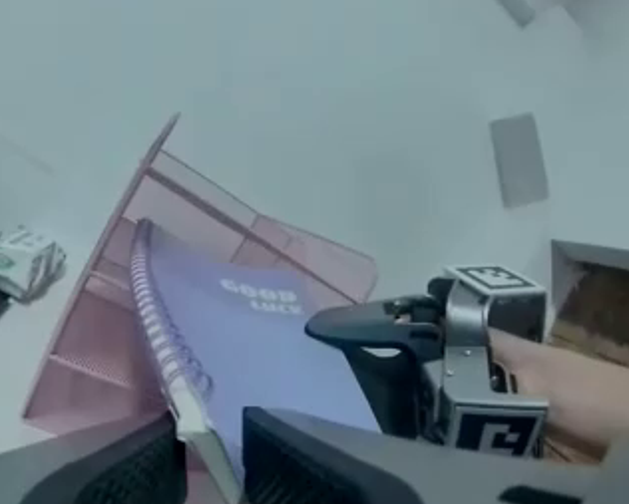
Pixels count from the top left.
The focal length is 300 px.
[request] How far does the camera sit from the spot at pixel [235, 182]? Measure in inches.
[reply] 23.4 in
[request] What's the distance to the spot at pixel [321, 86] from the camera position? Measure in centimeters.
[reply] 64.2 cm
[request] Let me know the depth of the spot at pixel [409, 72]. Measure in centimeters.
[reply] 72.0 cm
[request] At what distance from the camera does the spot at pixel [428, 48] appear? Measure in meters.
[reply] 0.739 m
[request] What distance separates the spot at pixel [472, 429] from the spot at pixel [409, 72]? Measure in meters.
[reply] 0.787 m
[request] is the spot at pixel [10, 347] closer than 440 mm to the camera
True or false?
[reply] True
